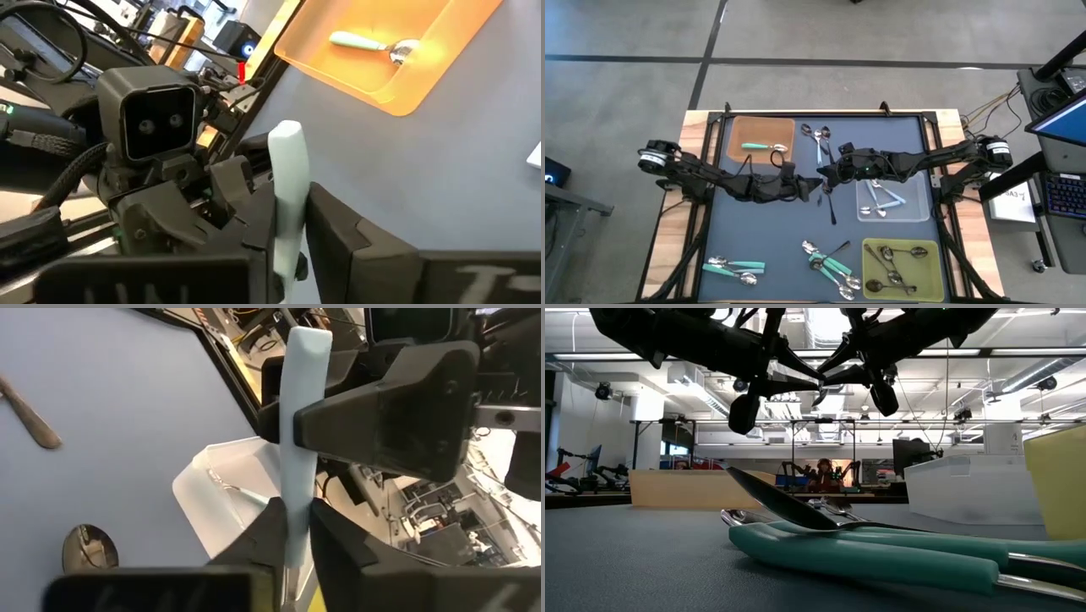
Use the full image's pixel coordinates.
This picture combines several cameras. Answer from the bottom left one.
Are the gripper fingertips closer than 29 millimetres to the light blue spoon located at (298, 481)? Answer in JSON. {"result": true}
